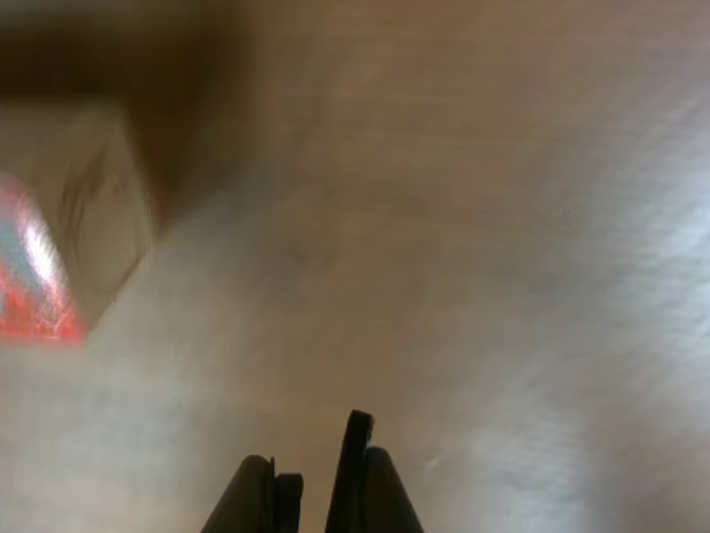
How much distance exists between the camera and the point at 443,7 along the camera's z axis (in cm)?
8.1

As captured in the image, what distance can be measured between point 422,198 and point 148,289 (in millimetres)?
64

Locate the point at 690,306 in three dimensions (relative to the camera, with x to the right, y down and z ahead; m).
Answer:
(0.057, 0.007, 0.104)

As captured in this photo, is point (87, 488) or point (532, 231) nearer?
point (532, 231)

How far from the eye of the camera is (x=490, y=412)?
0.128 meters

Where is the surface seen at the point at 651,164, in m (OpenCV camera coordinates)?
(0.044, -0.015, 0.090)

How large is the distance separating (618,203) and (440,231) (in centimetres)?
2.8

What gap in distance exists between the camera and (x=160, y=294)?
0.400 ft

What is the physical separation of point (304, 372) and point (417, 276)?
3.8 cm

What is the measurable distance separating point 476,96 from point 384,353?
5.7 centimetres

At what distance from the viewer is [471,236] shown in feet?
0.334

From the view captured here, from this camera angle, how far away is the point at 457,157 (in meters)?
0.094

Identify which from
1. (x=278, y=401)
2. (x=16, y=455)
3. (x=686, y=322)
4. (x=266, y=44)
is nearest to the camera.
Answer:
(x=266, y=44)

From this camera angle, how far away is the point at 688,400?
117 millimetres

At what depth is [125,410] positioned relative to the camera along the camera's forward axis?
0.152 metres

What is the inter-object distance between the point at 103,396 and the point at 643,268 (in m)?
0.133

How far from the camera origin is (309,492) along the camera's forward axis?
0.160 meters

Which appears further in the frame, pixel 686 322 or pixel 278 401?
pixel 278 401

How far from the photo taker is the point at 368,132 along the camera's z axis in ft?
0.305

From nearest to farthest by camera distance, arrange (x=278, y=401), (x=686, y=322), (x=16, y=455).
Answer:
(x=686, y=322)
(x=278, y=401)
(x=16, y=455)

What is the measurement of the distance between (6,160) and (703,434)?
0.457ft

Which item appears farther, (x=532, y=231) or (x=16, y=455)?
(x=16, y=455)

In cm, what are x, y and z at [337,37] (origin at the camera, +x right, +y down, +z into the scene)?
(-0.3, -3.4, 8.5)
